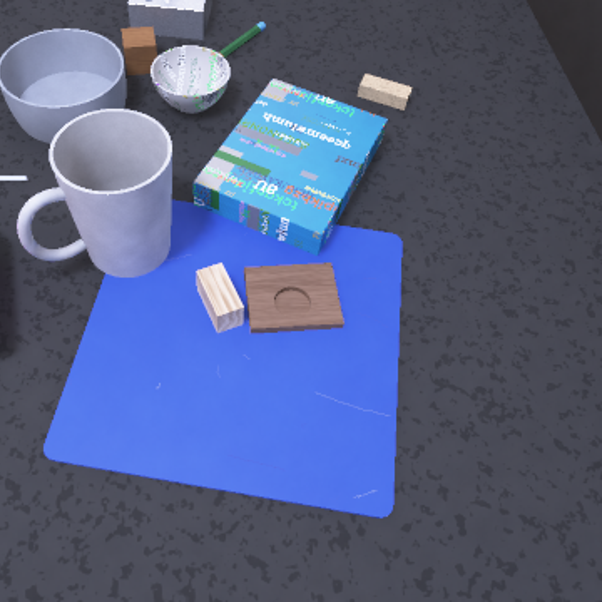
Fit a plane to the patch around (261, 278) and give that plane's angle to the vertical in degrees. Approx. 90°.
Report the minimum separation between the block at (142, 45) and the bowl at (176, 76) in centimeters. Approx. 2.2cm.
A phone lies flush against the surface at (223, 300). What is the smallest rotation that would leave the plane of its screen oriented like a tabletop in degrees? Approx. 1°.
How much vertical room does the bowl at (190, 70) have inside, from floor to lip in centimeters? Approx. 3.7cm.
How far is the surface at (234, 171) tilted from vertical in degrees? Approx. 90°.
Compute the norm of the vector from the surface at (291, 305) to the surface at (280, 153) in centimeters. Approx. 15.4cm.
